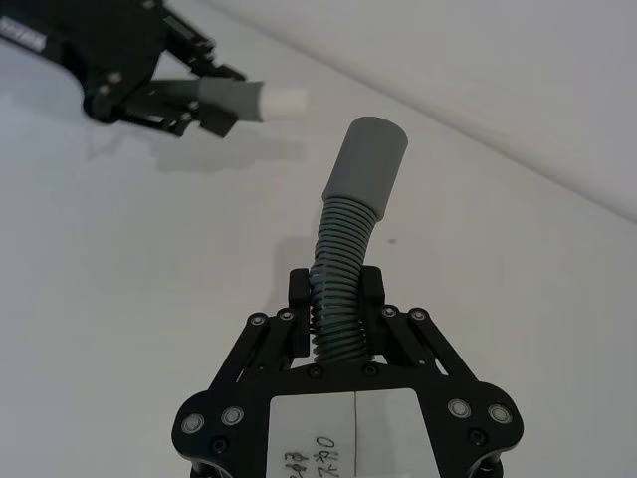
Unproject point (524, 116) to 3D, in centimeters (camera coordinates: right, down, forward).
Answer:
(16.8, -10.2, 32.1)

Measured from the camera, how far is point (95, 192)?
31.4 centimetres

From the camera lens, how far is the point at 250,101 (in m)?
0.226

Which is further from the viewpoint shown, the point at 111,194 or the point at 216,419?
the point at 111,194

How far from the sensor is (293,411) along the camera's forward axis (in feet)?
0.345

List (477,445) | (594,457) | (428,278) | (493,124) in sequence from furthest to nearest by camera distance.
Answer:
(493,124) → (428,278) → (594,457) → (477,445)

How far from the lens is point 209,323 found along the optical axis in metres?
0.258

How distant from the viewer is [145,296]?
0.877 ft

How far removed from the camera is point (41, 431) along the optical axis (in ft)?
0.700

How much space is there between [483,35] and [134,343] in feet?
1.085

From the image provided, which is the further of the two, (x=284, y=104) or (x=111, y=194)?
(x=111, y=194)

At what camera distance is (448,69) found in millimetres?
331

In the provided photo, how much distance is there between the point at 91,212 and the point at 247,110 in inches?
6.47

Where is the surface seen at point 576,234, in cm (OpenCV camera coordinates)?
(19.9, -0.3, 30.1)

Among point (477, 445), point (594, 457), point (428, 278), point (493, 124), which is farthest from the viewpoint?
point (493, 124)

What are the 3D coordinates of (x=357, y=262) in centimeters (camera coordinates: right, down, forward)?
(1.5, 1.0, 16.1)

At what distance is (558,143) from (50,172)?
422 millimetres

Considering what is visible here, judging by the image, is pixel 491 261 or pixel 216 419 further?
pixel 491 261

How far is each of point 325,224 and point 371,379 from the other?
2.73 inches

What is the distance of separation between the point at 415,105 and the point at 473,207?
12.4 centimetres

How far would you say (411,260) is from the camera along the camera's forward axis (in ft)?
0.949

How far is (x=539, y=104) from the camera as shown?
1.005ft
